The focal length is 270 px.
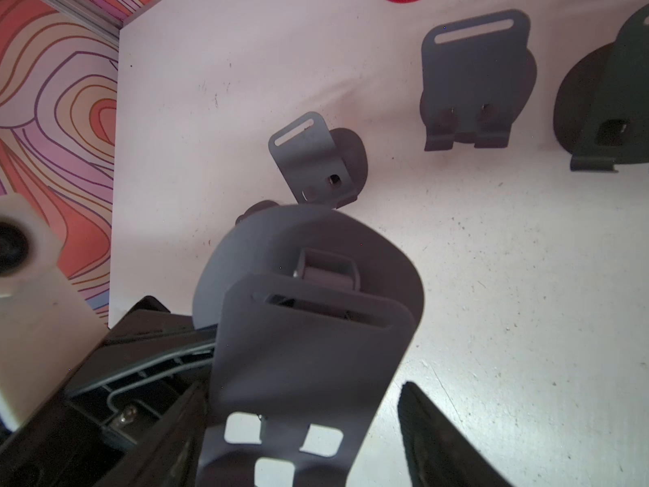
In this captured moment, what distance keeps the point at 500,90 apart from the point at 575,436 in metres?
0.245

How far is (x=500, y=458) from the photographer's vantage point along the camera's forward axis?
240 mm

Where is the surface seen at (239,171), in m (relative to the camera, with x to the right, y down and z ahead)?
(-0.124, -0.096, 0.383)

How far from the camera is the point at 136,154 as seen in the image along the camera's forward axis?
506 millimetres

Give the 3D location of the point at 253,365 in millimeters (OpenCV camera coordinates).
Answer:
(-22, 35, 82)

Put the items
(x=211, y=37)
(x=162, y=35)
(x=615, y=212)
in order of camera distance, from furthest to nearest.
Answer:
(x=162, y=35) → (x=211, y=37) → (x=615, y=212)

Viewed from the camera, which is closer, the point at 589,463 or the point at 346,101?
the point at 589,463

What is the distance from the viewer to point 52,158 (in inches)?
19.83

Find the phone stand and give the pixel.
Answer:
(308,358)

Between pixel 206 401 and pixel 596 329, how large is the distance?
0.890 ft

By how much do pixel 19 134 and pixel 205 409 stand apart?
0.686 metres

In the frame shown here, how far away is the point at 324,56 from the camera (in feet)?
1.071

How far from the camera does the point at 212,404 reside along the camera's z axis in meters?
0.088

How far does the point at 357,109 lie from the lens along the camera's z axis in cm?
30.5

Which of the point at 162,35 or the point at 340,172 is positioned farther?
the point at 162,35

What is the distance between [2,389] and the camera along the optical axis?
9.7 centimetres

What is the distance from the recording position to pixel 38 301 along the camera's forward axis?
0.113 metres

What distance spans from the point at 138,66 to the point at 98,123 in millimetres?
164
